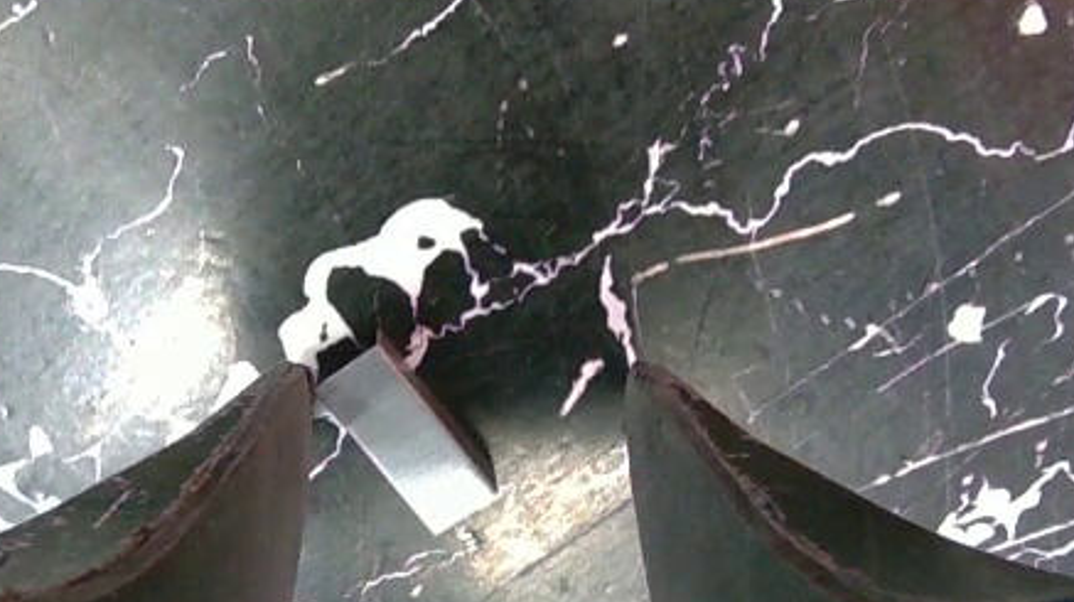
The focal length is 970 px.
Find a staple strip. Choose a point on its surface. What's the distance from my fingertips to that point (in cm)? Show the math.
Where the fingertips would meet: pixel (472, 394), depth ≈ 14.9 cm
Staple strip: pixel (406, 438), depth ≈ 15.1 cm
Forward = object depth - fingertip depth = 15.1 - 14.9 = 0.2 cm
Right of the fingertips ≈ -1.0 cm
Down from the fingertips ≈ 0.7 cm
Total distance = √(forward² + right² + down²) = √(0.2² + (-1.0)² + 0.7²) = 1.2 cm
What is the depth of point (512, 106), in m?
0.144
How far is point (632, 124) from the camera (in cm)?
14.5
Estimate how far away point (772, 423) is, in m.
0.161
